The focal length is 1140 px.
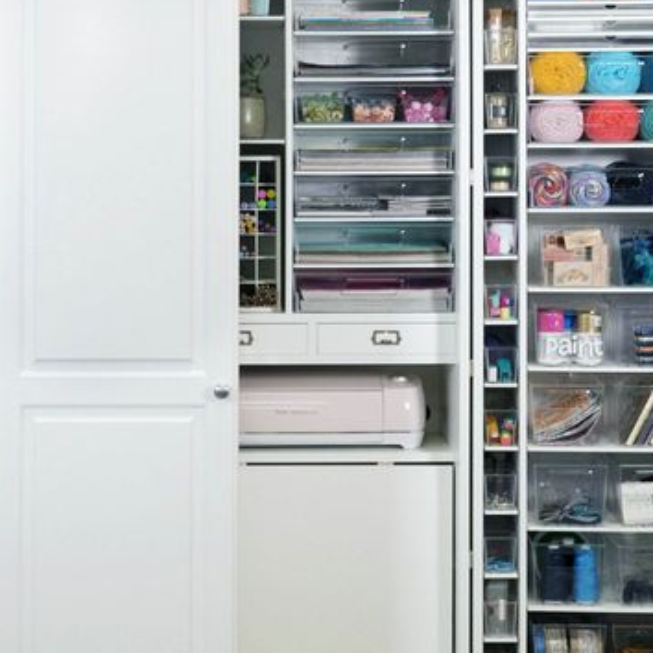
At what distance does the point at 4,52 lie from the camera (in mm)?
2408

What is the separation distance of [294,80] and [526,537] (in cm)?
124

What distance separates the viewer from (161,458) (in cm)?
246

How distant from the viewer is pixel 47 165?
2425mm

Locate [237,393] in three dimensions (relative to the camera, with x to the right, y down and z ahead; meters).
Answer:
(-0.19, 0.14, 2.46)

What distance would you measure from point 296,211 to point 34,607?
1.08m

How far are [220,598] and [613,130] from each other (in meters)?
1.41

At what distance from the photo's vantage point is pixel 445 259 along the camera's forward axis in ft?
9.02

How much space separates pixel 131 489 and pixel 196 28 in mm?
994

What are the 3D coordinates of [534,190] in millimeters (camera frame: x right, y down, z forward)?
(503, -329, 2724)

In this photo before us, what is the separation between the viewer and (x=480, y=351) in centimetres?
266

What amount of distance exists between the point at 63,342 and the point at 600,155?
1.36 metres

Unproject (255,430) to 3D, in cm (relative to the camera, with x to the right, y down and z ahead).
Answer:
(-17, 25, 274)

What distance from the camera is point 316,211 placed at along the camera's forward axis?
2767 mm

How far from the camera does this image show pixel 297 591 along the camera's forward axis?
9.00 ft

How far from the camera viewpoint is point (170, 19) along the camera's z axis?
241cm

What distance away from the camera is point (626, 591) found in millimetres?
2791

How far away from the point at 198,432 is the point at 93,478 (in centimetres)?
24
